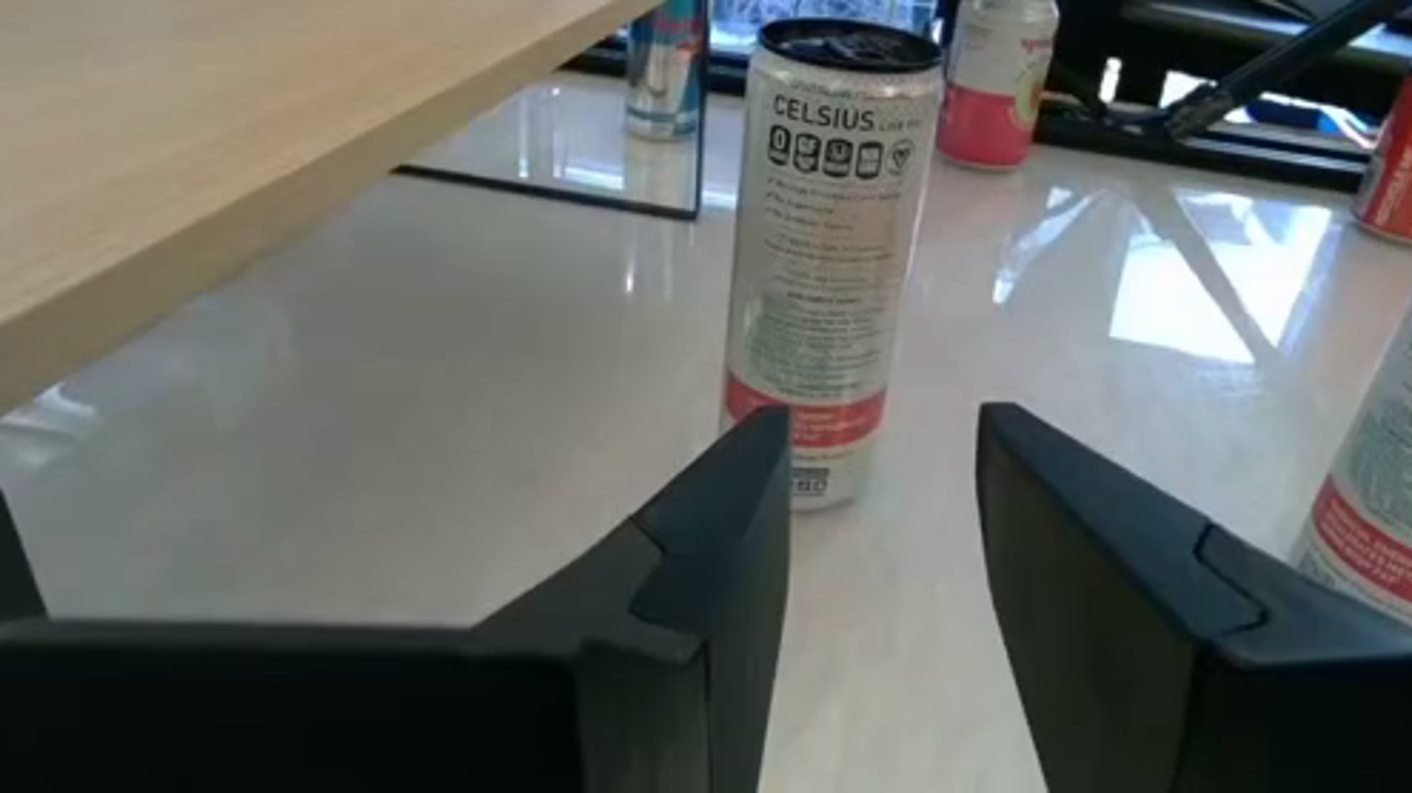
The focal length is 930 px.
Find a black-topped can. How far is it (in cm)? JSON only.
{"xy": [842, 81], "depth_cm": 24.7}
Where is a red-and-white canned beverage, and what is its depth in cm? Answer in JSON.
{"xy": [1002, 47], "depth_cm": 60.3}
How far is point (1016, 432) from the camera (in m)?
0.093
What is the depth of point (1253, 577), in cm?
6.4
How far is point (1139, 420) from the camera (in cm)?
39.6
